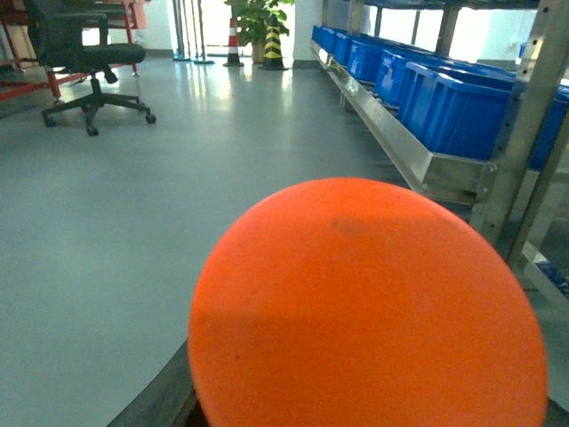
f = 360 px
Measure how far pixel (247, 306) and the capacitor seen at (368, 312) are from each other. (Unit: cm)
2.3
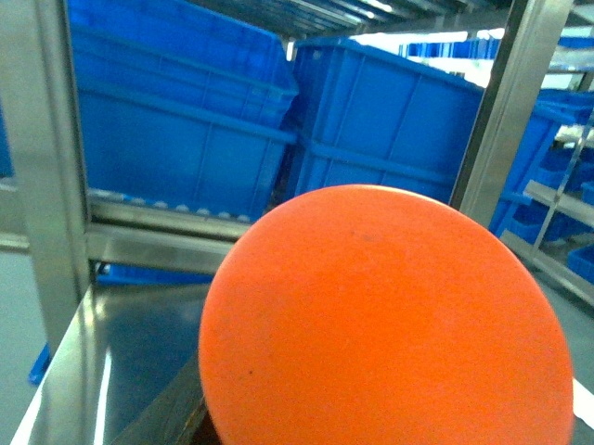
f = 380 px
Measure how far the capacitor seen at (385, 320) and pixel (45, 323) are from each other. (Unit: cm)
61.1
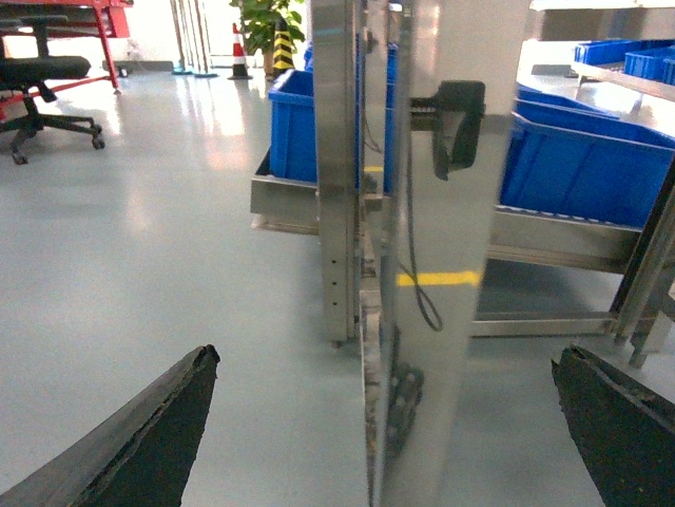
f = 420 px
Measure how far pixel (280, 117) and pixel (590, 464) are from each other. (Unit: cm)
77.2
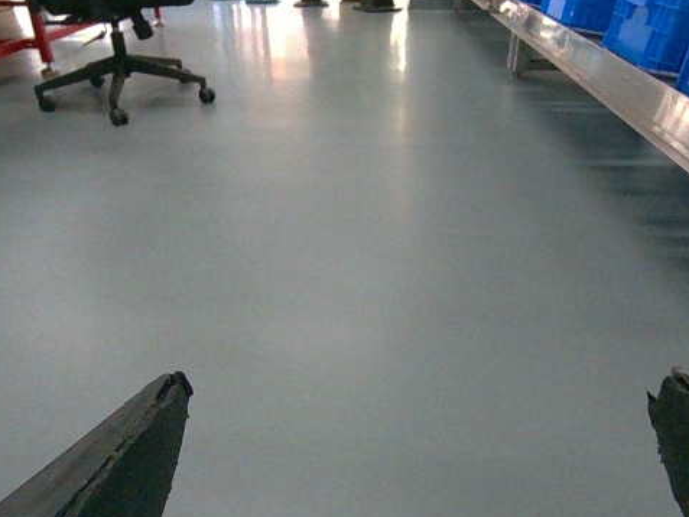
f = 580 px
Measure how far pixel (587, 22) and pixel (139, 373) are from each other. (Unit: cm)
144.3
